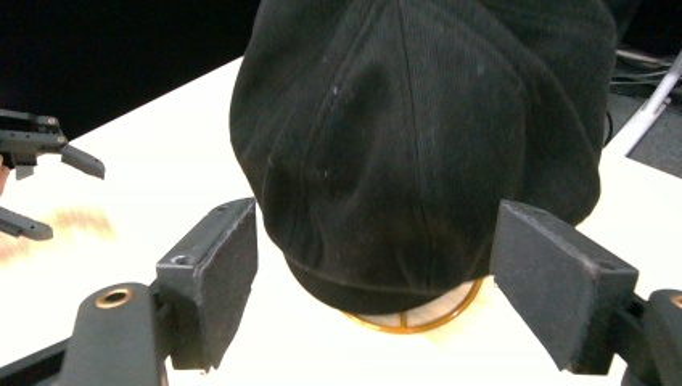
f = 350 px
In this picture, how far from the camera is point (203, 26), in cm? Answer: Approx. 106.8 cm
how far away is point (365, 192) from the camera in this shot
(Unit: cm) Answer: Approx. 15.2 cm
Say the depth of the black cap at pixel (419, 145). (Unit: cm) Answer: Approx. 13.3 cm
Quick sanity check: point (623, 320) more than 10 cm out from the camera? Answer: No
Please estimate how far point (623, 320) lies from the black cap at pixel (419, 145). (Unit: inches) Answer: Approx. 3.3 in
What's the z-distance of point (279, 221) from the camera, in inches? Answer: Approx. 7.6 in
